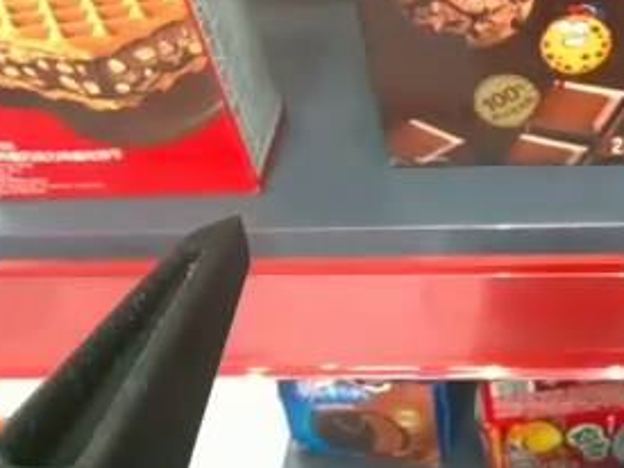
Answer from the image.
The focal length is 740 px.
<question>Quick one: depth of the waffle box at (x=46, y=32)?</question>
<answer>It's 22.0 cm away.</answer>
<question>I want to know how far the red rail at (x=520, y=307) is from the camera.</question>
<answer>Somewhere near 20.9 cm.</answer>
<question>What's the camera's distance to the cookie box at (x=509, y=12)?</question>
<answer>Depth: 19.4 cm.</answer>
